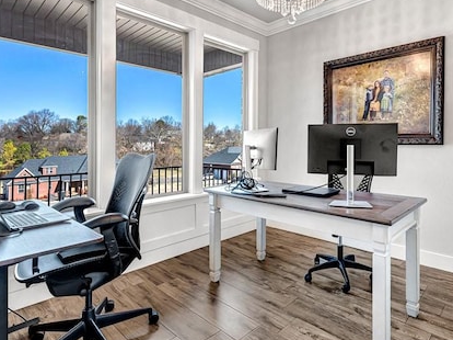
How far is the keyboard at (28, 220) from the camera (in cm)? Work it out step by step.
Edges: (5, 225), (45, 218)
True span: about 20.3 cm
Apparent span = sqrt((45 - 5)^2 + (225 - 218)^2) = 41 px
Focal length: about 290 px
Depth = focal length * true span / apparent span = 290 * 20.3 / 41 = 143.6 cm
